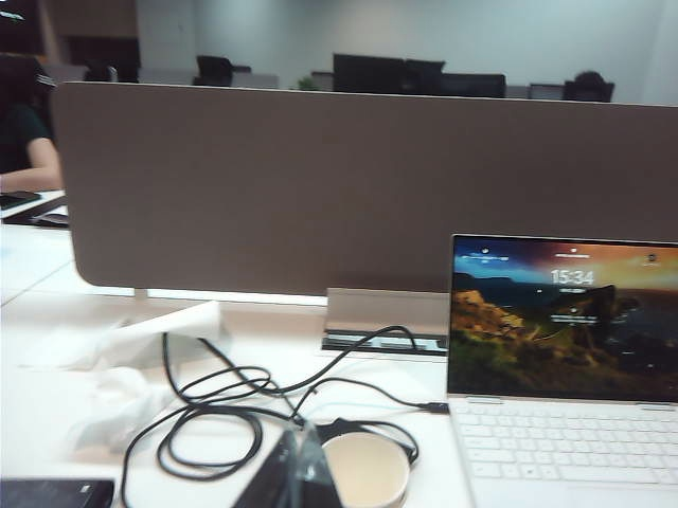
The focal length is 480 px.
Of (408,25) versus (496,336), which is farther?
(408,25)

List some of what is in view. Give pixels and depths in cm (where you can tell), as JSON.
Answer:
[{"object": "looped black cables", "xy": [213, 414]}, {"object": "paper cup", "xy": [366, 470], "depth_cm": 38.3}]

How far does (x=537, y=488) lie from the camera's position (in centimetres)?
45.9

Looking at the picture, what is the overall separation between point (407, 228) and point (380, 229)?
0.135 ft

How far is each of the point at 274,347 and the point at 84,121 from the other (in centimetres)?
43.5

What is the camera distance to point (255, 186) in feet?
2.405

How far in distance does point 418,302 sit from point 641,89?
4600mm

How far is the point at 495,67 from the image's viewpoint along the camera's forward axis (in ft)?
14.655

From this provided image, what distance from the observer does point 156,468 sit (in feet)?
1.551

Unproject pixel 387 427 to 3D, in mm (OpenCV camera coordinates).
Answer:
(44, 192, 538)

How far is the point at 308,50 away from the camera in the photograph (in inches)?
185.42

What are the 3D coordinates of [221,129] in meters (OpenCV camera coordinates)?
(-0.185, -0.184, 0.705)

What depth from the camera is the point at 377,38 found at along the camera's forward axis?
14.974 feet

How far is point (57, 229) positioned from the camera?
1139 mm

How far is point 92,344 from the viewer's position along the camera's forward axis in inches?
26.57

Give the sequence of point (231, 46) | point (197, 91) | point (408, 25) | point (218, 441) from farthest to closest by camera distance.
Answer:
1. point (231, 46)
2. point (408, 25)
3. point (197, 91)
4. point (218, 441)

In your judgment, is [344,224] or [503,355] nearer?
[503,355]

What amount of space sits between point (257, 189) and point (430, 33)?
430.8 cm
